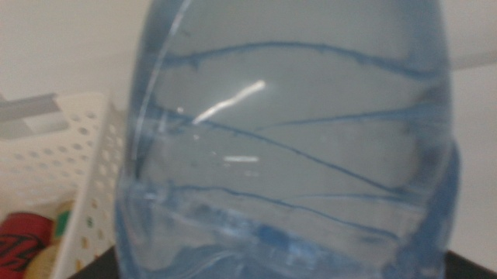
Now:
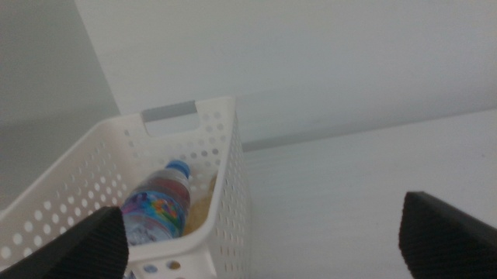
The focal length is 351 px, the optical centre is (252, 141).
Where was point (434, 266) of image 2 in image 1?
on the gripper
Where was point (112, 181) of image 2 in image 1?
out of view
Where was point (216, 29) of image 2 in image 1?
out of view
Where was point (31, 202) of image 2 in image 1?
out of view
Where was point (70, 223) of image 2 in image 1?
out of view
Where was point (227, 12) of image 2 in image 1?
out of view
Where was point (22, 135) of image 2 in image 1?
out of view
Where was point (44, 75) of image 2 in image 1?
out of view
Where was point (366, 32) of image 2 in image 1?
out of view
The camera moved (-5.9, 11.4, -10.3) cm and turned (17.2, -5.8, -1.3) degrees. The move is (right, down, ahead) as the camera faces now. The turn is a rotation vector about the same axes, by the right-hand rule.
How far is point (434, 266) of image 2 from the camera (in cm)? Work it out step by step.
In image 1: it moves with the camera, so can't triangulate
Depth ≈ 9.9 cm
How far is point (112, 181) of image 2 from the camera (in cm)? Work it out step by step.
In image 1: out of view, so can't triangulate
Depth ≈ 45.2 cm
